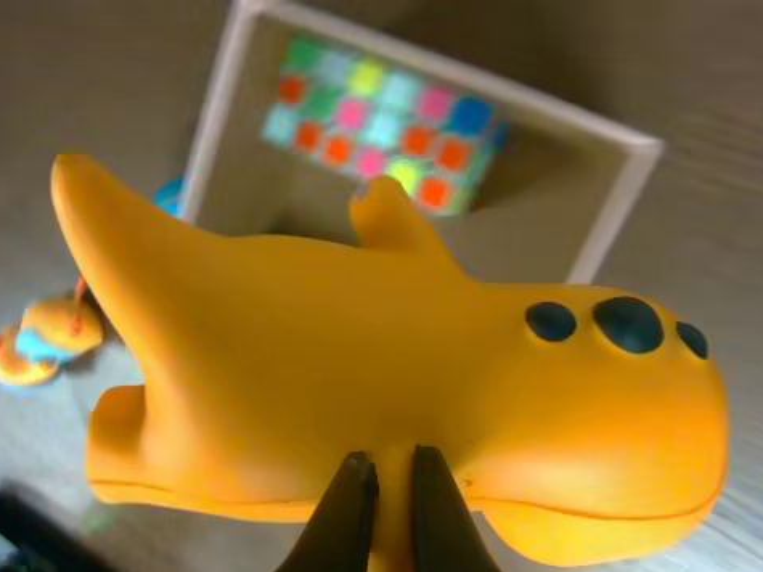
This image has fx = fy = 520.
Against the orange toy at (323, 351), is the multicoloured cube at (362, 114) down or up in the picture?
A) up B) down
Answer:
A
If someone dragged the orange toy to the multicoloured cube at (362, 114), would that drag bring the object closer to the camera or farther from it?
A) farther B) closer
Answer:
A
Fingers open to 30 mm. Is the multicoloured cube at (362, 114) narrow enough for them?
A) No B) Yes
Answer:
A
